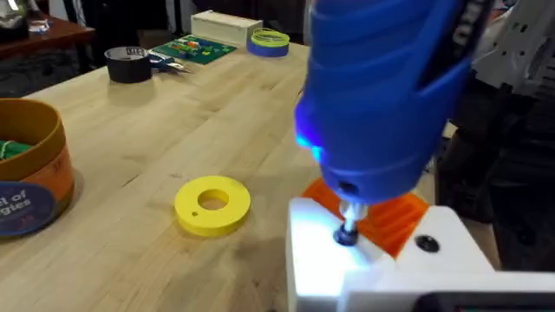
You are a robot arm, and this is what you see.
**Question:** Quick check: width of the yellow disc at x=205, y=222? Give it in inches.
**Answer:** About 3.4 inches

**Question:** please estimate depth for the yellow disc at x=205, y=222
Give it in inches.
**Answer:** About 13.6 inches

